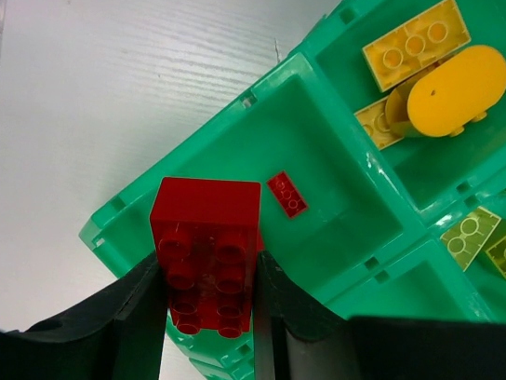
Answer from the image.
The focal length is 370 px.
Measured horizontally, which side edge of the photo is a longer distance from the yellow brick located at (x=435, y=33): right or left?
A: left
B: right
A: left
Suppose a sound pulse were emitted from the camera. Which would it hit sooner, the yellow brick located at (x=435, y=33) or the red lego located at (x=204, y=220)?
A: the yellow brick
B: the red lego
B: the red lego
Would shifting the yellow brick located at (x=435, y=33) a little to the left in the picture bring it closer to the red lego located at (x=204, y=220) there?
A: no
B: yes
B: yes
